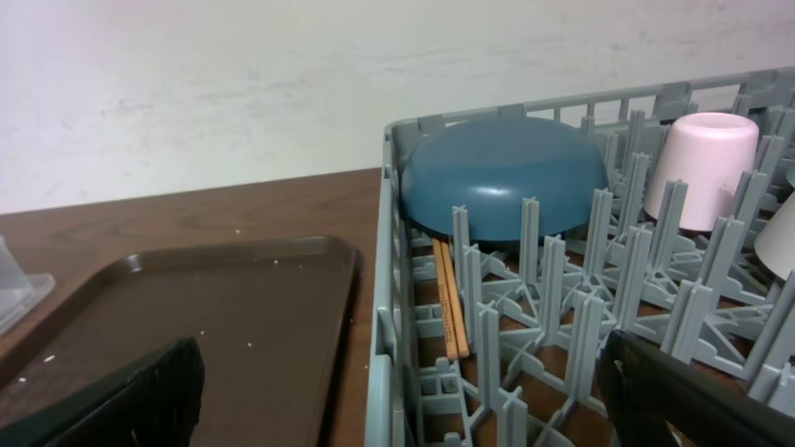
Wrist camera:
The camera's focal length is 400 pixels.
How far are you from the pink cup at (x=708, y=154)? Measure from the fingertips.
(A) 35 cm
(B) 59 cm
Answer:
A
